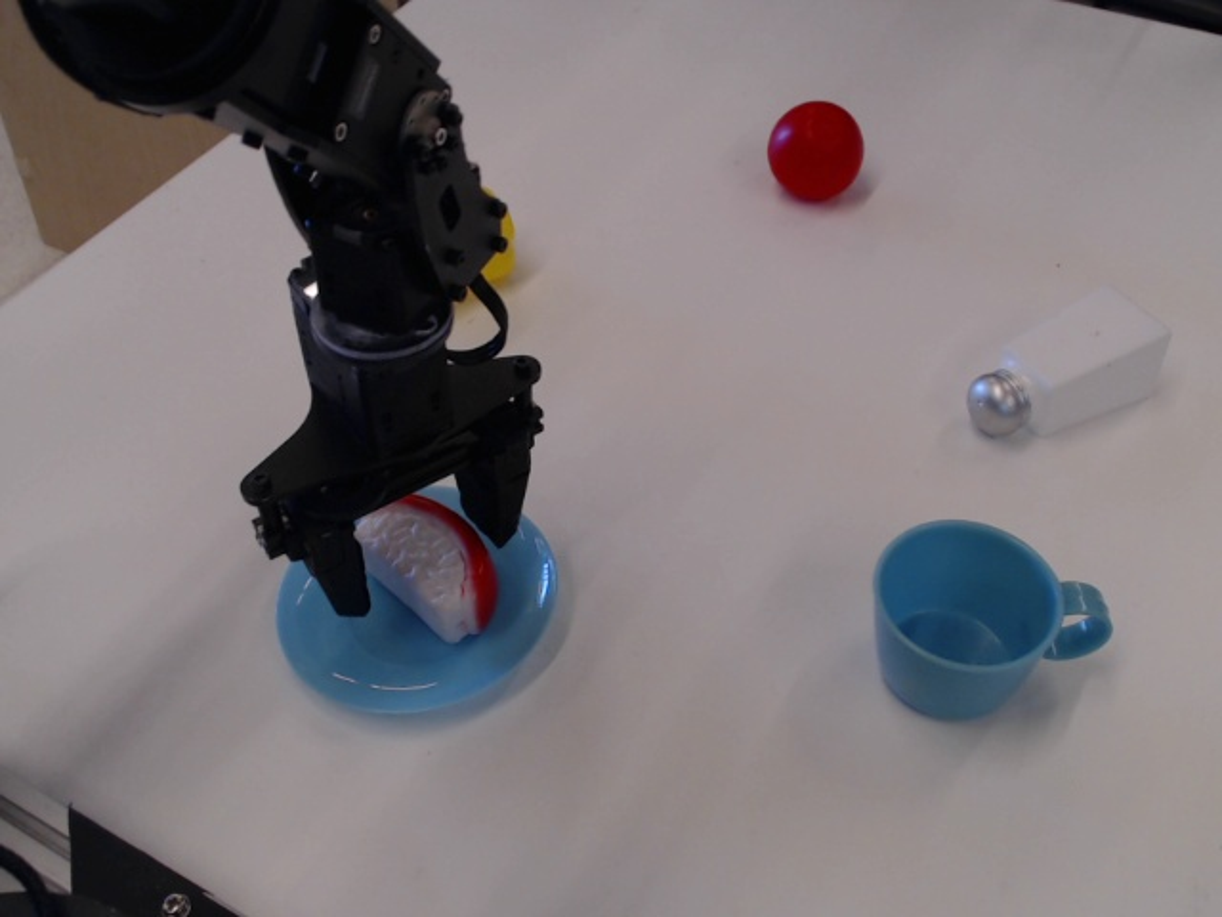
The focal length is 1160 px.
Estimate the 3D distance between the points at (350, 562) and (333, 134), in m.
0.16
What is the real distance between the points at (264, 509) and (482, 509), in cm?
8.6
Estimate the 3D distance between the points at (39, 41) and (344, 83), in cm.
5.8
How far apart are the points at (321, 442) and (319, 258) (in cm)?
6.8
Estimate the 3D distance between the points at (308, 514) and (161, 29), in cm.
18.3
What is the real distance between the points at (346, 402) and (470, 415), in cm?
4.0
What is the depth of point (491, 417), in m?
0.38
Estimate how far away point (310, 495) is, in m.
0.35
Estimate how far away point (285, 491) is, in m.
0.34
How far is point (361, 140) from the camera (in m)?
0.26
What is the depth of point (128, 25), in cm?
19.4
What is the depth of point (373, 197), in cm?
30.7
